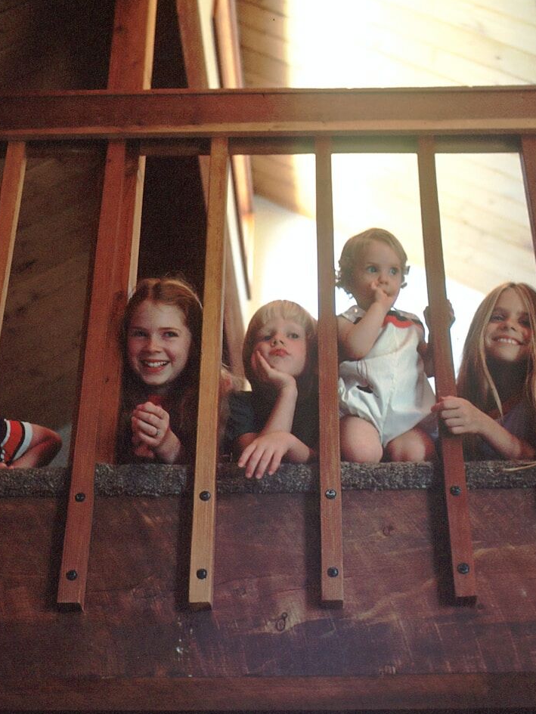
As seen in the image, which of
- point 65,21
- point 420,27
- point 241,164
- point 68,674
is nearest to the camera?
point 68,674

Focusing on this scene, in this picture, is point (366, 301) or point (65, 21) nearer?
point (366, 301)

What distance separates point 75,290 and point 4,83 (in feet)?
3.44

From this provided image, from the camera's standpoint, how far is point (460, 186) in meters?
4.25

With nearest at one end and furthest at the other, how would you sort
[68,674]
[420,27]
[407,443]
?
[68,674]
[407,443]
[420,27]

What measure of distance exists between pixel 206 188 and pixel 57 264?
0.86 m

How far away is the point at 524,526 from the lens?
4.69 ft

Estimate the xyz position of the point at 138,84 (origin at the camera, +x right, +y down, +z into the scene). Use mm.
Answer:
(-326, -689, 2308)

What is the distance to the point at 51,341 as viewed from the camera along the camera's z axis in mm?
3794

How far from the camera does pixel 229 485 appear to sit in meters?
1.45

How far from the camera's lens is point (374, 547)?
142cm

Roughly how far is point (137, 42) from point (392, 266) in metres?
1.00

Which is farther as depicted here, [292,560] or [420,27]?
[420,27]

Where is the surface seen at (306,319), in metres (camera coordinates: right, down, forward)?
(0.08, -0.07, 1.83)

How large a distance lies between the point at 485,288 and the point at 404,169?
0.83m

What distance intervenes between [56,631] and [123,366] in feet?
1.61

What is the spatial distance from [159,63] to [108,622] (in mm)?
1893

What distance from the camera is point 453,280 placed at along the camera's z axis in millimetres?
5024

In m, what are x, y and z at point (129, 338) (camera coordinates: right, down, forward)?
(-0.26, -0.03, 1.69)

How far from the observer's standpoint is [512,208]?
4175 millimetres

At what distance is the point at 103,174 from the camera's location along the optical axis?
5.76 feet

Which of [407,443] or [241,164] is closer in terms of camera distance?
[407,443]

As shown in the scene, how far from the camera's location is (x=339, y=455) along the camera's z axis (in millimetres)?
1451
